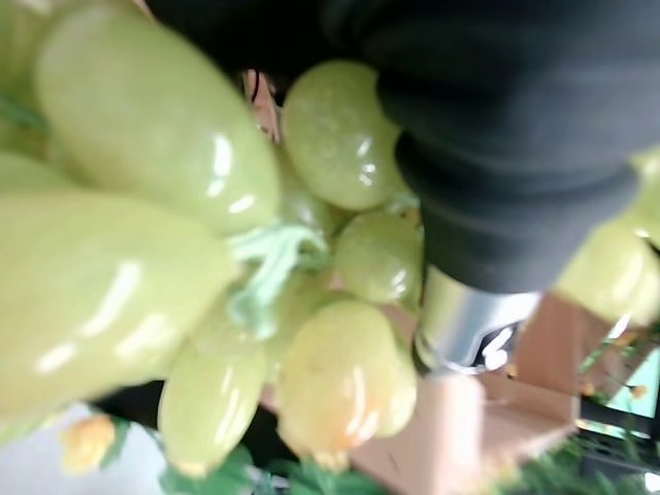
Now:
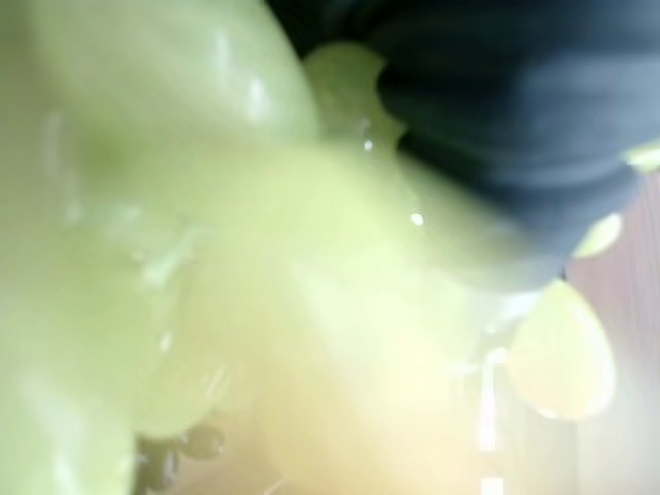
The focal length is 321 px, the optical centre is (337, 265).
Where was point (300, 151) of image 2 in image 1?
out of view
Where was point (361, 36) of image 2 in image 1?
on the gripper
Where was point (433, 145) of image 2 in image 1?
on the gripper
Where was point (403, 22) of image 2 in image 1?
on the gripper
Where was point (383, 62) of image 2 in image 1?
on the gripper
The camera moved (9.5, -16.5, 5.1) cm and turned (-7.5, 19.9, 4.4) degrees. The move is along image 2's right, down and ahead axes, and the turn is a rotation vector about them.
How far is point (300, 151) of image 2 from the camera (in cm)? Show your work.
Same point in image 1: out of view, so can't triangulate
Depth ~ 8.6 cm
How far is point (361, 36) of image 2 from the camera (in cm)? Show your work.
Same point in image 1: it moves with the camera, so can't triangulate
Depth ~ 7.1 cm
